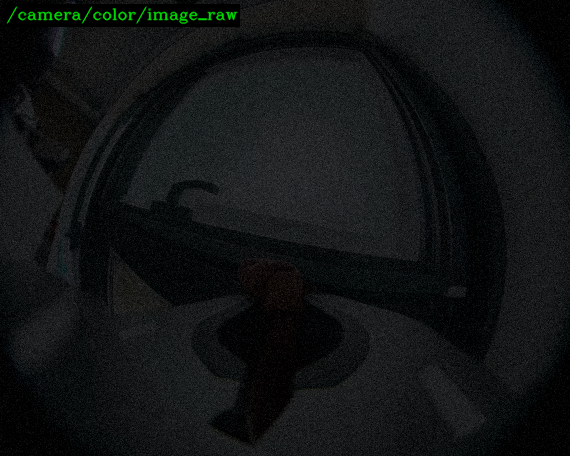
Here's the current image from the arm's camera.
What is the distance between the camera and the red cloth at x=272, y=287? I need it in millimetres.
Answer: Roughly 83 millimeters
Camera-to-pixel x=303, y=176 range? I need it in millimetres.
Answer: Roughly 209 millimeters
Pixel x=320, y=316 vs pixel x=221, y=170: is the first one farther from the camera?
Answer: Nope
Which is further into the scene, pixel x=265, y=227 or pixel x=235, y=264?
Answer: Pixel x=265, y=227
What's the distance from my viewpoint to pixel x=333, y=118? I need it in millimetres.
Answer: Roughly 231 millimeters
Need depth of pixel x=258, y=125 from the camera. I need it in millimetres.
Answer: Roughly 252 millimeters
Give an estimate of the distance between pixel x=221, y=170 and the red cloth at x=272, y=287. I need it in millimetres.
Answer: Roughly 241 millimeters
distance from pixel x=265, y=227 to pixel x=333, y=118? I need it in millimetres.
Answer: Roughly 266 millimeters
